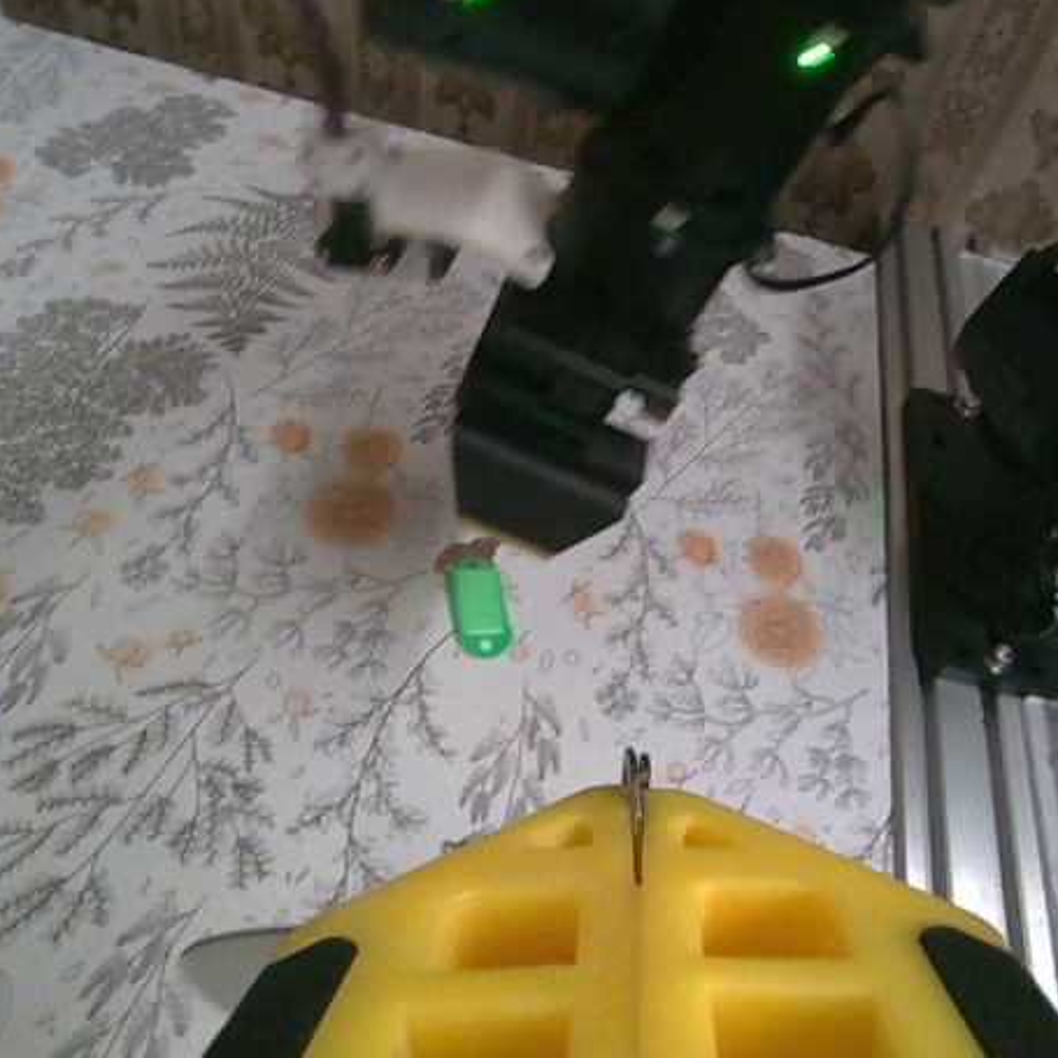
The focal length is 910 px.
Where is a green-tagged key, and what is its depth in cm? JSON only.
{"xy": [475, 582], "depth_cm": 39.3}
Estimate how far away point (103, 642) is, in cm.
34.8
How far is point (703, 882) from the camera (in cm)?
7.2
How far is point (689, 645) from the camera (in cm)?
40.1
